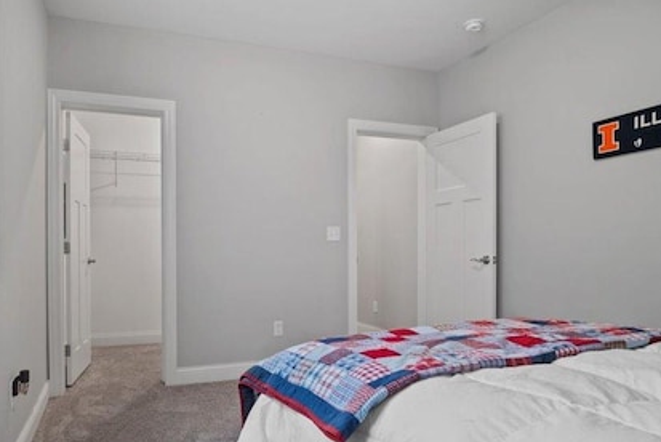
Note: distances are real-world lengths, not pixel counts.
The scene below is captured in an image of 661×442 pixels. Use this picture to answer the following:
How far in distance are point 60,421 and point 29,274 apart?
2.69 feet

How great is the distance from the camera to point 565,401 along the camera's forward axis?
93 centimetres

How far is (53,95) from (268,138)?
57.3 inches

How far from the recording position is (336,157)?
12.1 ft

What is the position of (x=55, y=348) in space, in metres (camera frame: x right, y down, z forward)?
(-1.74, 0.80, 2.65)

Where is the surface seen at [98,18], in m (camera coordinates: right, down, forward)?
(-1.53, -1.32, 2.96)

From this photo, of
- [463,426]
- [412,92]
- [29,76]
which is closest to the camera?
[463,426]

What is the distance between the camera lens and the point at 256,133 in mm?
3411

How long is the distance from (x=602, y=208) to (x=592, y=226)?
4.4 inches

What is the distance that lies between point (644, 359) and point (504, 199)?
2430 millimetres

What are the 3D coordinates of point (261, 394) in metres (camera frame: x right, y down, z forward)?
(-0.23, 0.57, 1.45)

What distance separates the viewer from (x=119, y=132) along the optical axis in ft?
14.7

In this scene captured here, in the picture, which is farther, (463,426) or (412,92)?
(412,92)

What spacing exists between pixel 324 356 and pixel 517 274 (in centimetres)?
244

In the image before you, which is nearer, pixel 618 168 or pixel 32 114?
pixel 32 114

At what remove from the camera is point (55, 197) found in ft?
9.03

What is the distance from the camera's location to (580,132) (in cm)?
311

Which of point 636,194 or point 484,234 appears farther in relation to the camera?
point 484,234

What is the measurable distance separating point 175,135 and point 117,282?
2081mm

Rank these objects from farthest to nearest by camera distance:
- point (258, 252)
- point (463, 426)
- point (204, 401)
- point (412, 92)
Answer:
point (412, 92), point (258, 252), point (204, 401), point (463, 426)

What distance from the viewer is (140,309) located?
14.7ft

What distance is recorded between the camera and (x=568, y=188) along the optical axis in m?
3.14

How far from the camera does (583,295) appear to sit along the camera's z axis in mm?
3011
